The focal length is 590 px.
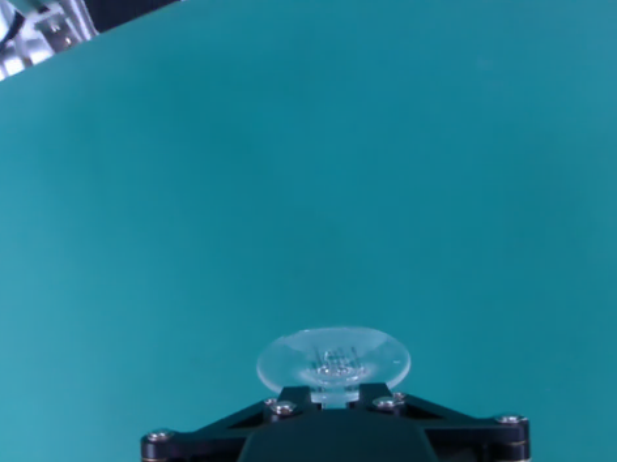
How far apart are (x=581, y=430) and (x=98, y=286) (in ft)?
1.312

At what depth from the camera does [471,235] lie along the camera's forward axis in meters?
0.470

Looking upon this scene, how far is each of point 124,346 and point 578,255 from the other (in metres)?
0.371

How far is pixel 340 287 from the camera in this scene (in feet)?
1.556

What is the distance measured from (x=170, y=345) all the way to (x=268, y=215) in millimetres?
131

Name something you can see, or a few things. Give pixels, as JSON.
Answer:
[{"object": "cup", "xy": [332, 359]}]

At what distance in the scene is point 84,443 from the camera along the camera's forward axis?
480mm

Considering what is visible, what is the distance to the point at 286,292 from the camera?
0.478m

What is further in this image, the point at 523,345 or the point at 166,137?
the point at 166,137

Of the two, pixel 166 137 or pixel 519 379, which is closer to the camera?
pixel 519 379

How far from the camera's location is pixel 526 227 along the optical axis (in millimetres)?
467

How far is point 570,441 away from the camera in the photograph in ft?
1.468

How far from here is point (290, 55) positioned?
49.7 cm

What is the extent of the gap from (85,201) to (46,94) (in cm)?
9.7

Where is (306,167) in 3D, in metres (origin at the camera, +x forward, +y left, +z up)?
(0.487, 0.002, 0.052)

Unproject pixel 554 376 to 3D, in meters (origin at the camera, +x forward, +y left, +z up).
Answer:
(0.453, -0.193, -0.114)

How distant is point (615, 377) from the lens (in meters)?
0.449
